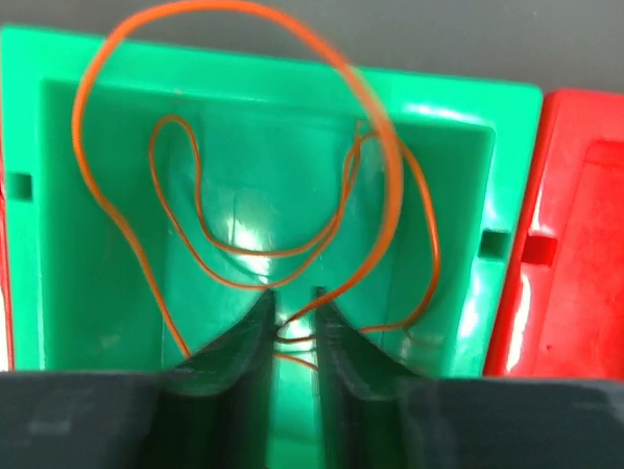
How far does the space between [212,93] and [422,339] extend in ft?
0.291

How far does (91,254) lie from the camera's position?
11.9 centimetres

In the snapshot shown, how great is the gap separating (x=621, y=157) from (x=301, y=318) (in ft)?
0.462

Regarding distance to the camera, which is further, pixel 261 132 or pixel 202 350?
pixel 261 132

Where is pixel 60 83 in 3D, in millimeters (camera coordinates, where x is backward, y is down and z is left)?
(-92, -34, 57)

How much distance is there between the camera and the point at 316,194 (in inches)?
6.72

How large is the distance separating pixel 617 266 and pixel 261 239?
150 mm

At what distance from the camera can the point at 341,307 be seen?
0.590 feet

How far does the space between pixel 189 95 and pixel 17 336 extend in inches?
3.03

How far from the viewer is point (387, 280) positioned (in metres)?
0.176

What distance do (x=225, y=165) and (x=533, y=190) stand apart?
0.117 metres

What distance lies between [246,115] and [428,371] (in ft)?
0.381

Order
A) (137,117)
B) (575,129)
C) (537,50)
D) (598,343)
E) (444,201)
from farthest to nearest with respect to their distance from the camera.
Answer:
(598,343)
(537,50)
(137,117)
(444,201)
(575,129)

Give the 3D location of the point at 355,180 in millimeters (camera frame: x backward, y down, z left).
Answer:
(-168, -22, -18)

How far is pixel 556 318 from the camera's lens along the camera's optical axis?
176mm

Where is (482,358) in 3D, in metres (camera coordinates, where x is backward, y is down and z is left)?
(-0.100, 0.030, -0.042)

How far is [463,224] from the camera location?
0.322 feet

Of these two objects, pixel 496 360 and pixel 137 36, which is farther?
pixel 137 36

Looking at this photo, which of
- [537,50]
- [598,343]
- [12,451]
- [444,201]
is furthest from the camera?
[598,343]

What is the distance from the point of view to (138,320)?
0.158 m

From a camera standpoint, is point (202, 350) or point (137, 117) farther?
point (137, 117)

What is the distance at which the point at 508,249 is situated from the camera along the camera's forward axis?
0.310ft

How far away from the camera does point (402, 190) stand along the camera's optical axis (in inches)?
6.37
